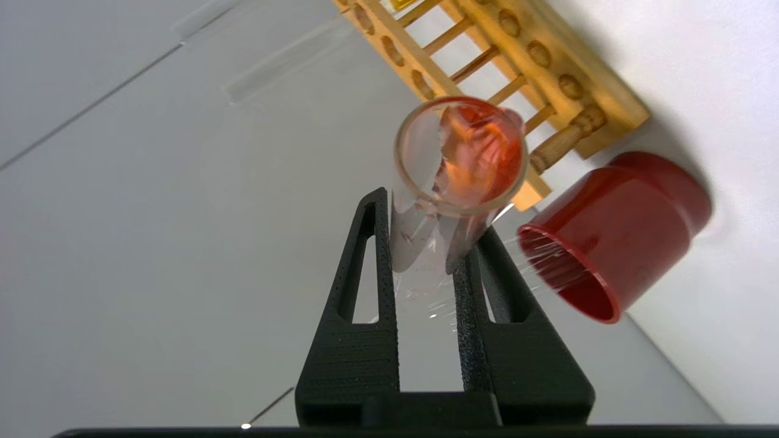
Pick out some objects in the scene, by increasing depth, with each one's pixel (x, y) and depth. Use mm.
- red plastic cup: [614, 232]; 227 mm
- wooden test tube rack: [541, 58]; 261 mm

